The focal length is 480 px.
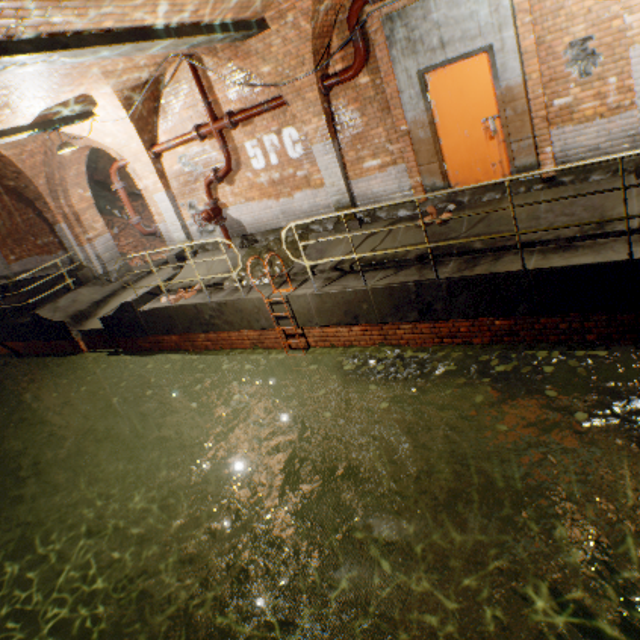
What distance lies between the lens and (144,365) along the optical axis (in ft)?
42.0

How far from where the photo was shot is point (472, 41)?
739 centimetres

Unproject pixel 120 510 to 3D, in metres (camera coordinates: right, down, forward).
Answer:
(-5.45, 5.16, 13.45)

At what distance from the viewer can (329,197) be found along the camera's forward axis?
1015 centimetres

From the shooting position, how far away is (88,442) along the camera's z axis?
53.6 ft

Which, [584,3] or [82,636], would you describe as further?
[82,636]

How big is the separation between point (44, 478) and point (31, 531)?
7.65ft

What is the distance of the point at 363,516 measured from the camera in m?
10.1

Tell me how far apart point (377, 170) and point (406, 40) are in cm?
231

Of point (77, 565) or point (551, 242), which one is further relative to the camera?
point (77, 565)

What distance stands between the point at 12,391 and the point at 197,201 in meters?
11.9

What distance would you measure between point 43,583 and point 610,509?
42.4ft

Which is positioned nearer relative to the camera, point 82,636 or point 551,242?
point 551,242

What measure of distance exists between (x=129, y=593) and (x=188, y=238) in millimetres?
8383

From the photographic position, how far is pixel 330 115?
919cm

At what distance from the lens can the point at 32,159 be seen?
1350cm

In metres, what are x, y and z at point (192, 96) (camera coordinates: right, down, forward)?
(-2.81, -4.97, 10.44)

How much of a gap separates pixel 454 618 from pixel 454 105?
8.44 metres

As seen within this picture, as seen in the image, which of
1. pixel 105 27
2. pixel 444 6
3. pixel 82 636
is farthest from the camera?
pixel 82 636

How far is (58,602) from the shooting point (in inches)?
460

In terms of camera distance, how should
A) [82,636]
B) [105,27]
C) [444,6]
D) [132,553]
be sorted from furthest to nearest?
[132,553], [82,636], [444,6], [105,27]

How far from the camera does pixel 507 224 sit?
7.94m

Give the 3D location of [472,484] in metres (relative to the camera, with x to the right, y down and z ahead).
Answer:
(2.85, 3.05, 9.23)
